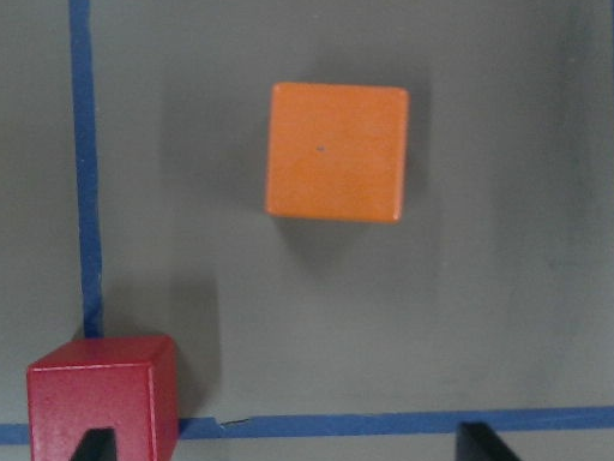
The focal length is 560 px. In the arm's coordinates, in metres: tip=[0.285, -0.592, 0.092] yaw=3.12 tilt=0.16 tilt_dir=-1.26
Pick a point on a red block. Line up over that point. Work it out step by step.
Red block: at (98, 383)
Going straight down, the gripper lands at: (279, 372)
Error right in the image ≈ -0.068 m
Error up in the image ≈ 0.007 m
Image right, in the arm's axes = (cos(yaw), sin(yaw)) = (cos(3.12), sin(3.12)) = (-1.000, 0.022)
Image up, in the arm's axes = (-sin(yaw), cos(yaw)) = (-0.022, -1.000)
Move = error right × image right + error up × image up = -0.068 × (-1.000, 0.022) + 0.007 × (-0.022, -1.000) = (0.068, -0.008) m
Target = tip + move = (0.285, -0.592) + (0.068, -0.008) = (0.353, -0.600) m
Distance to move = √(0.068² + (-0.008)²) = 0.068 m
Already lined up (within 0.02 m)? 0.068 ≥ 0.02, so no
